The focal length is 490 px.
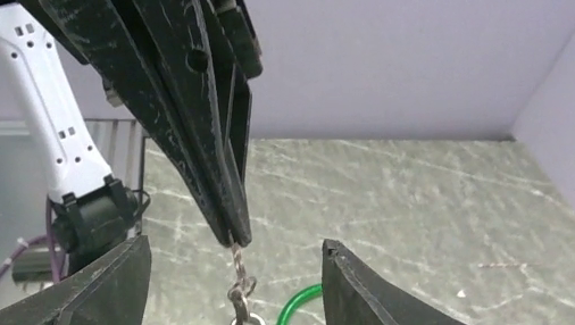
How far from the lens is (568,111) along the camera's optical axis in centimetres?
87.4

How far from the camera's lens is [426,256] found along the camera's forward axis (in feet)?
2.379

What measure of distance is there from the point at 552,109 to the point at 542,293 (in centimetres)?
35.7

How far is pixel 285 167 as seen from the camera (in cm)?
81.5

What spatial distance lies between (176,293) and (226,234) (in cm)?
44.2

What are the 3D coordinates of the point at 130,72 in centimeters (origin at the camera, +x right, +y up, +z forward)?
(-5.8, 3.3, 17.9)

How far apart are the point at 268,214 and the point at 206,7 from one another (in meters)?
0.561

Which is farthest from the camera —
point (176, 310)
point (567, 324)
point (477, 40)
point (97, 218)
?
point (477, 40)

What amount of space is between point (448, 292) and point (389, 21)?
41.7 cm

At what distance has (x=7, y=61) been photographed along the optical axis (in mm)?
451

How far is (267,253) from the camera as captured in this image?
681mm

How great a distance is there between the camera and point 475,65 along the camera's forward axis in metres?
0.883

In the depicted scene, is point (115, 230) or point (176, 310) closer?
point (115, 230)

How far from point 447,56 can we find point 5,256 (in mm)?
742

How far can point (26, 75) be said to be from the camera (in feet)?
1.510

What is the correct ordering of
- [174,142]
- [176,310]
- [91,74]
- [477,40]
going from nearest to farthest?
[174,142] → [176,310] → [91,74] → [477,40]

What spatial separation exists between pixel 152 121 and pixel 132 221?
15.00 inches

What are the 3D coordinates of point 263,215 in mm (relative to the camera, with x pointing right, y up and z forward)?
(-38, -79, 730)

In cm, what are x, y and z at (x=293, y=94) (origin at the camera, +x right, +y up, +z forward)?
(0.8, 11.5, 85.7)

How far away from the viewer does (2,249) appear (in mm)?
607

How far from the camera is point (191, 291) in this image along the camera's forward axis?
615mm

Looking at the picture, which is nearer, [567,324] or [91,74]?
[567,324]

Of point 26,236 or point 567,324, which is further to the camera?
point 567,324
